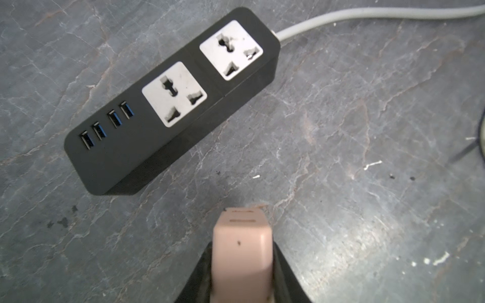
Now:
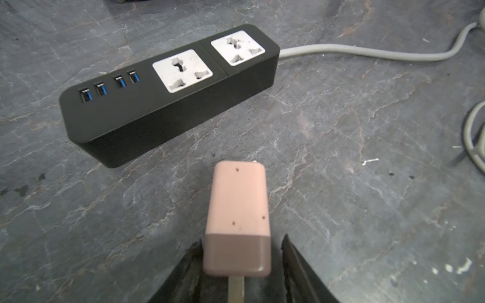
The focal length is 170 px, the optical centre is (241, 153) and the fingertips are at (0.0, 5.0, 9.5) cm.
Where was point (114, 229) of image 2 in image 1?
[146, 248]
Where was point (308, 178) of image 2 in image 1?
[309, 188]
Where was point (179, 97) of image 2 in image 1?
[178, 131]
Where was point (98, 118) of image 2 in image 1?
[106, 166]
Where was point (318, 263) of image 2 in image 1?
[314, 264]
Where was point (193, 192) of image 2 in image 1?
[204, 212]
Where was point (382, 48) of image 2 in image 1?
[411, 2]
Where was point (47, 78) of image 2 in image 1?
[39, 101]
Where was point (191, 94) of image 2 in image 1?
[188, 126]
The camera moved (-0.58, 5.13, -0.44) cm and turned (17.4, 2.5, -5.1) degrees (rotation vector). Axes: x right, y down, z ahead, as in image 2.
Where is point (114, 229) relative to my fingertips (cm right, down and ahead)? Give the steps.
Same point in image 1: (146, 248)
Lens distortion: small
Without the rotation = (146, 248) rotated by (-17.4, -2.5, 5.1) degrees = (96, 324)
Shift in y = 324 - 229 = 95 px
Pixels from centre = 324 - 153 = 171 px
Depth = (focal length × move down - pixels from centre × move ahead) / shift = (170 × 5.13 - 171 × (-0.44)) / 95 = (872.1 - (-75.24)) / 95 = 947.34 / 95 = 10.0 cm
Right of the camera ≈ -7.4 cm
Down from the camera ≈ 4.2 cm
From the fingertips = (right, down, depth) - fingertips = (-7.4, 4.2, 10.0) - (0.0, 5.0, 9.5) = (-7.4, -0.8, 0.5) cm
Is that point where the fingertips would close? no
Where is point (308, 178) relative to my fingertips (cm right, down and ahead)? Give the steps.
Same point in image 1: (309, 188)
Lens distortion: small
Without the rotation = (309, 188) rotated by (-17.4, -2.5, 5.1) degrees = (302, 253)
Shift in y = 253 - 178 = 75 px
Pixels from centre = 253 - 153 = 100 px
Depth = (focal length × move down - pixels from centre × move ahead) / shift = (170 × 5.13 - 100 × (-0.44)) / 75 = (872.1 - (-44)) / 75 = 916.1 / 75 = 12.2 cm
Right of the camera = (x - centre x) × depth / focal length = (308 - 241) × 12.2 / 170 = 4.8 cm
Down from the camera = (y - centre y) × depth / focal length = (178 - 153) × 12.2 / 170 = 1.8 cm
From the fingertips = (right, down, depth) - fingertips = (4.8, 1.8, 12.2) - (0.0, 5.0, 9.5) = (4.8, -3.2, 2.7) cm
Is that point where the fingertips would close? no
